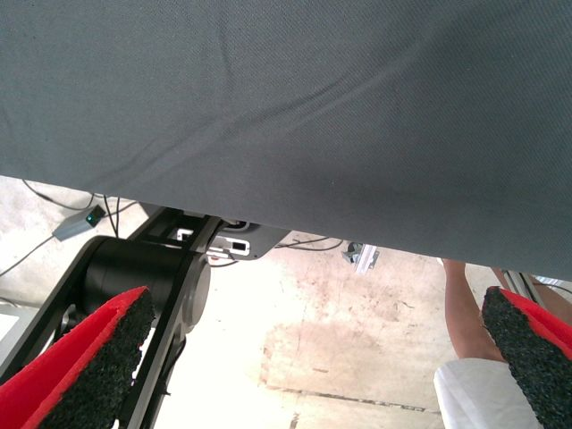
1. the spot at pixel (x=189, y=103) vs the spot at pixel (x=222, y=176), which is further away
The spot at pixel (x=222, y=176)
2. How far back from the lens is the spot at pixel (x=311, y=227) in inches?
8.0 inches
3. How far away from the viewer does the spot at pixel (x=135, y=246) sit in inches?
19.4 inches
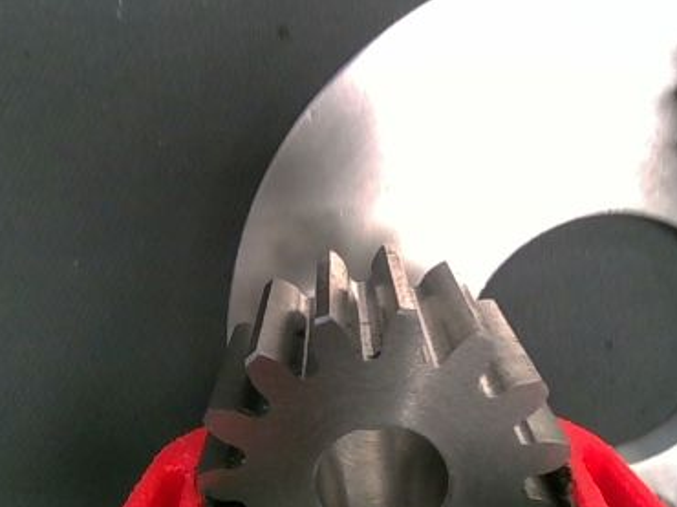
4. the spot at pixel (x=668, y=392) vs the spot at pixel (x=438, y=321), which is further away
The spot at pixel (x=668, y=392)
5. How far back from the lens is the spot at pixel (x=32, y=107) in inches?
4.9 inches
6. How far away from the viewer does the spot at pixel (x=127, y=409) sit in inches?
5.4 inches
